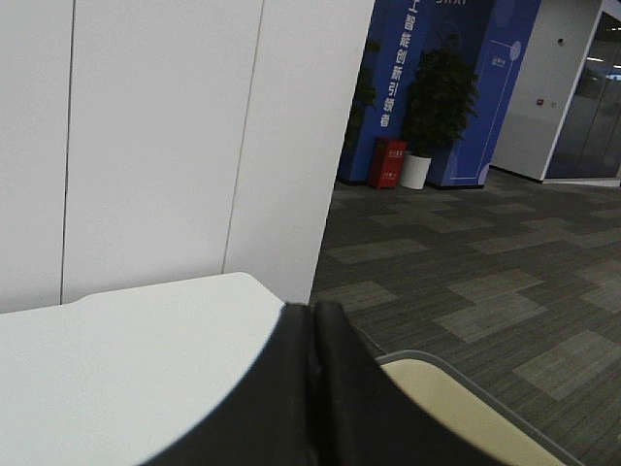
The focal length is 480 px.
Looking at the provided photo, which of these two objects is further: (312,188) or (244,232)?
(312,188)

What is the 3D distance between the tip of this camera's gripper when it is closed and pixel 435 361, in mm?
628

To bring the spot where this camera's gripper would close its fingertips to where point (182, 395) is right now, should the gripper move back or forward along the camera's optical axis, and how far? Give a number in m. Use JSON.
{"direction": "forward", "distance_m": 0.700}

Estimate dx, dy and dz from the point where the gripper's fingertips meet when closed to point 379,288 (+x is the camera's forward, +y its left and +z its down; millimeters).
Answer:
(2985, -461, 468)

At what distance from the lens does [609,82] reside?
24.280 ft

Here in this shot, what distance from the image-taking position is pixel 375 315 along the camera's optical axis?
2.76 metres

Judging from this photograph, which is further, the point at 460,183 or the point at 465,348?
the point at 460,183

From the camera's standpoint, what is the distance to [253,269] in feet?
4.67

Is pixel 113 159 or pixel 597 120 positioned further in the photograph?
pixel 597 120

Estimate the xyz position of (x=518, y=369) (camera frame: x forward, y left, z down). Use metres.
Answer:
(2.496, -1.084, 0.814)

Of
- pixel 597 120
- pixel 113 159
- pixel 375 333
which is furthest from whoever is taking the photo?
pixel 597 120

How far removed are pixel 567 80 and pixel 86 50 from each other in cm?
754.4

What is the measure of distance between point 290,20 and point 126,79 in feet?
1.44

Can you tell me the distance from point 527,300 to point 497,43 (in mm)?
3622

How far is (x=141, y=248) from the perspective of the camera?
1.14 m

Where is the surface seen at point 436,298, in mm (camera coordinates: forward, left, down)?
(3112, -826, 562)

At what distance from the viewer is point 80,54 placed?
35.58 inches

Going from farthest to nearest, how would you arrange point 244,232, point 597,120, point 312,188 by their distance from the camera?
1. point 597,120
2. point 312,188
3. point 244,232

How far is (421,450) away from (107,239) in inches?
43.93

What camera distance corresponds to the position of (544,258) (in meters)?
4.24

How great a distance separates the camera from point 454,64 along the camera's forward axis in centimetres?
537.8

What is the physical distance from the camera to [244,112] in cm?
119.7

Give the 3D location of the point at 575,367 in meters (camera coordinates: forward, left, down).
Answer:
(2.621, -1.448, 0.844)

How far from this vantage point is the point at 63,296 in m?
1.05

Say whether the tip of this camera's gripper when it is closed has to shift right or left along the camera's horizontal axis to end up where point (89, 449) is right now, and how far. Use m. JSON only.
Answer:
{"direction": "left", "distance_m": 0.311}

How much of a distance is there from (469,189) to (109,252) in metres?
5.91

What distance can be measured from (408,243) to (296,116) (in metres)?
2.87
